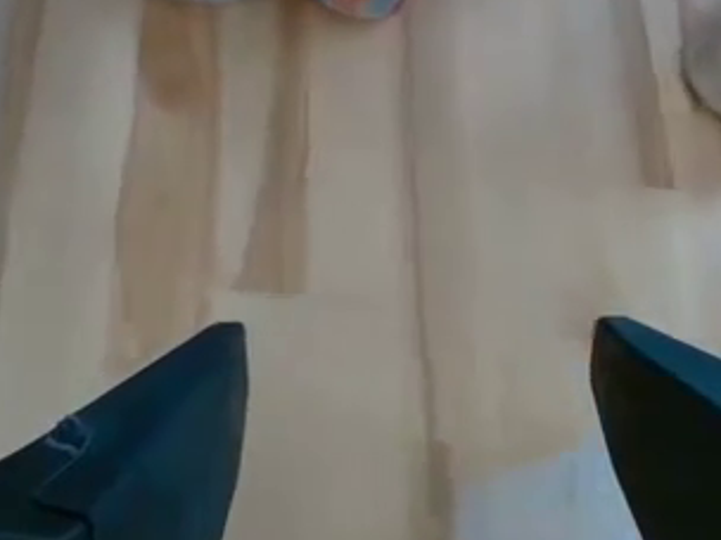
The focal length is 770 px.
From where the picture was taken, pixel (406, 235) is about 39 cm away.
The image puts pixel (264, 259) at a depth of 36 cm.
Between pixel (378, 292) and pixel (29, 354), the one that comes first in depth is pixel (29, 354).
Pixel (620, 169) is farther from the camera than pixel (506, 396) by 7 cm.
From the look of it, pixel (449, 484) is 35 cm from the camera.
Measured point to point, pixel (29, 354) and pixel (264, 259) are 11 cm apart.
